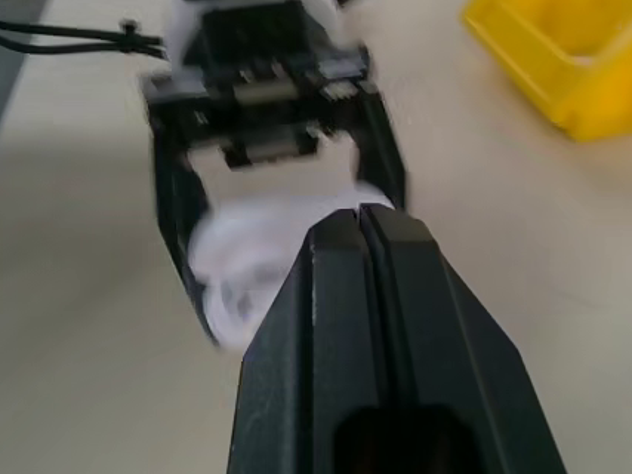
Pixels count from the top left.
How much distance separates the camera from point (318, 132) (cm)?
19.7 cm.
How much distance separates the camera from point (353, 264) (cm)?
7.2 cm.
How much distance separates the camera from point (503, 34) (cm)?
33.6 cm.
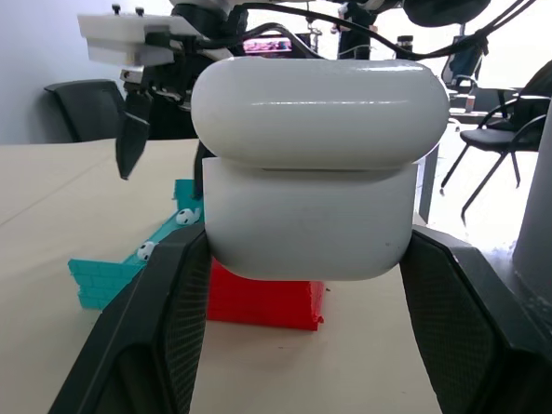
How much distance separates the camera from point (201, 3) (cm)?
28.0 cm.
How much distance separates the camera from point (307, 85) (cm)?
7.3 cm.
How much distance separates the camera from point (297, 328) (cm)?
23.7 cm.
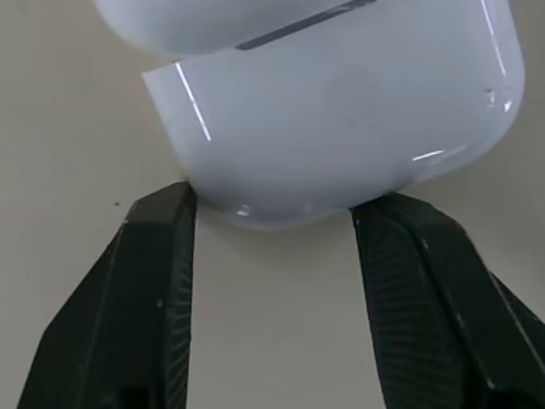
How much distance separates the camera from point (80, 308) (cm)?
7.1 cm.
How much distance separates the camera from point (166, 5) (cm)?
6.5 cm.
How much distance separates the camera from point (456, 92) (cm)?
8.2 cm.
